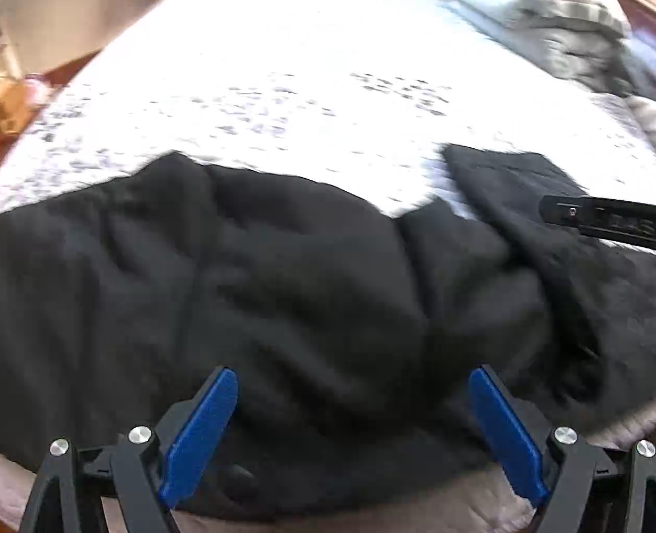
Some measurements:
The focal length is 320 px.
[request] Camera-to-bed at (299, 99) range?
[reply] 15.6 inches
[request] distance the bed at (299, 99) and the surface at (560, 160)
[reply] 16.1 inches
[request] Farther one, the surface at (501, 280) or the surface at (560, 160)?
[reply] The surface at (560, 160)
